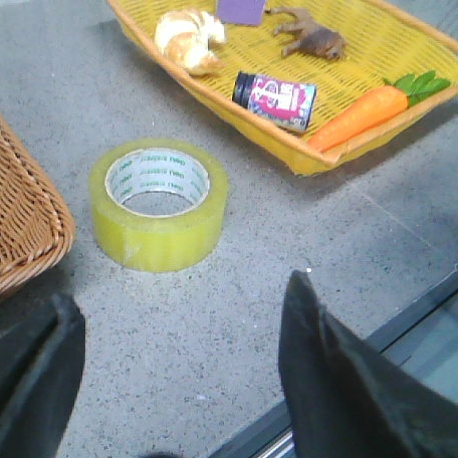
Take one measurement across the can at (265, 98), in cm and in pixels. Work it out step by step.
Physical span ≈ 7.7 cm
Edge pixels: (233, 91), (311, 110)
Span in the image = √((311 − 233)² + (110 − 91)²) = 80 px
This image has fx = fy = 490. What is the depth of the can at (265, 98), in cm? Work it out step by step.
Distance from the camera = focal length × physical span / span in the image = 490 × 7.7 / 80 = 47.2 cm
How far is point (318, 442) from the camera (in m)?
0.10
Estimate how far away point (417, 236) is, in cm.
42.8
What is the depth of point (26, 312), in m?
0.35
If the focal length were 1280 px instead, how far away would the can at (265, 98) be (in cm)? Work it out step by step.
Distance from the camera = focal length × physical span / span in the image = 1280 × 7.7 / 80 = 123.2 cm
